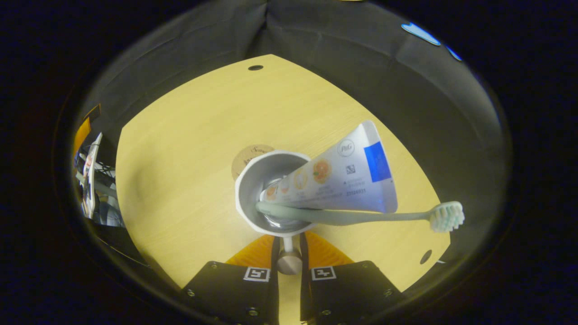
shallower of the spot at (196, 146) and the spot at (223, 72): the spot at (196, 146)
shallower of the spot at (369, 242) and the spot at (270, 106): the spot at (369, 242)
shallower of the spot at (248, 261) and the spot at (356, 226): the spot at (248, 261)
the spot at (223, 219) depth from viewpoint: 215 millimeters
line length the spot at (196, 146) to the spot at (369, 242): 390 millimeters
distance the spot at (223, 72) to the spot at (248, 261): 618 millimeters
